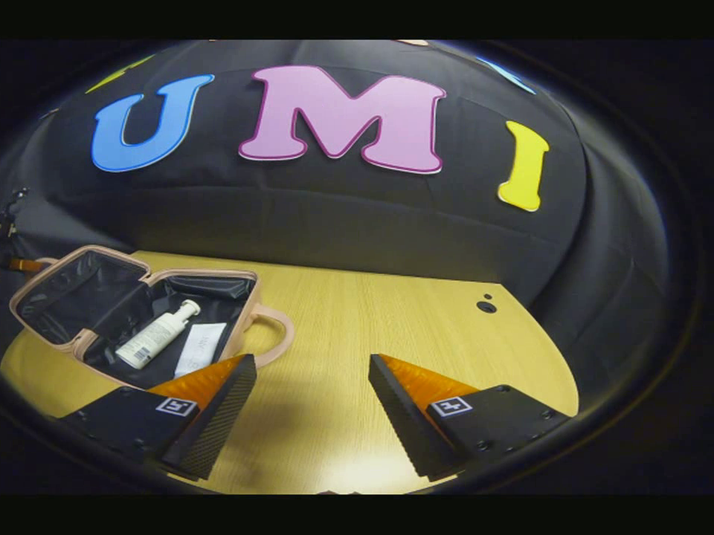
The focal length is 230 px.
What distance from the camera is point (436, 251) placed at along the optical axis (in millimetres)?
520

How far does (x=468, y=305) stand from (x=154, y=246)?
0.878 m

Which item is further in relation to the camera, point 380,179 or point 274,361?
point 380,179

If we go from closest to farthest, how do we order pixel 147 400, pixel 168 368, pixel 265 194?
pixel 147 400 < pixel 168 368 < pixel 265 194

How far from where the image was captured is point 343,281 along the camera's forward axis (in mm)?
509

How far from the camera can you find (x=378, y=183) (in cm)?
40.1

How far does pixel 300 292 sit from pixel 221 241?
0.801 feet

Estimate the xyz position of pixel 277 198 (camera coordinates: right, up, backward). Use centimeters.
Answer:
(-14.7, 15.8, -40.3)

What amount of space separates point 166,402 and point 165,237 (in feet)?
1.946

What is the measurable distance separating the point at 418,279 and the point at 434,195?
0.832ft

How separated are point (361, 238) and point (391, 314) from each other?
0.193 metres

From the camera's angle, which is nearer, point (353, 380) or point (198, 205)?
point (353, 380)

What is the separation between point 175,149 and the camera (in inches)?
10.89

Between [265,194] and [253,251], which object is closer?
[265,194]

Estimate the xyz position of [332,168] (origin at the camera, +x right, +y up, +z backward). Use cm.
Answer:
(-3.4, 20.7, -37.3)

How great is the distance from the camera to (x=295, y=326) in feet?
1.140

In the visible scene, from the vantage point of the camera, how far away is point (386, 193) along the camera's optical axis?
41.6 cm

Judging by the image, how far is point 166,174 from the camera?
30.9cm

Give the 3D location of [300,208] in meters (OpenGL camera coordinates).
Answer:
(-0.108, 0.135, -0.425)

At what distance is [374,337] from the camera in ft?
1.169

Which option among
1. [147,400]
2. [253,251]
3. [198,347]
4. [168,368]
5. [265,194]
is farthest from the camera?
[253,251]

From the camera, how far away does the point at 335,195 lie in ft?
1.351

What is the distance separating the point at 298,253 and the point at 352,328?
0.789 ft
